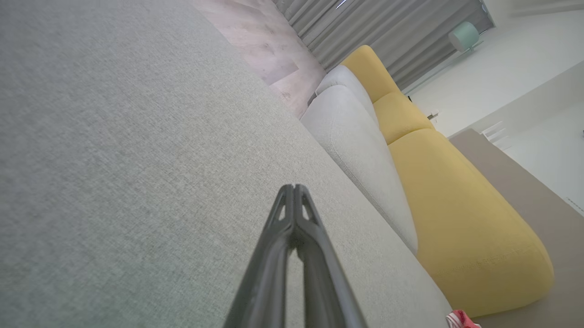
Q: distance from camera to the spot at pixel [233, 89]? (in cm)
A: Approximately 28 centimeters.
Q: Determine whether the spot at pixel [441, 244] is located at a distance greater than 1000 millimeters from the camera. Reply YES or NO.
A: NO
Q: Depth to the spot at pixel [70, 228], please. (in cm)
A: 11 centimeters, roughly.
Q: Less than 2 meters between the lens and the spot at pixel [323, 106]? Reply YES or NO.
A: YES
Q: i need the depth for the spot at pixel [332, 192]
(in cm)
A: I'd estimate 34 centimeters.
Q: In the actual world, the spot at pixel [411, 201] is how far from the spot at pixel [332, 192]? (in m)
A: Straight line: 0.87 meters.
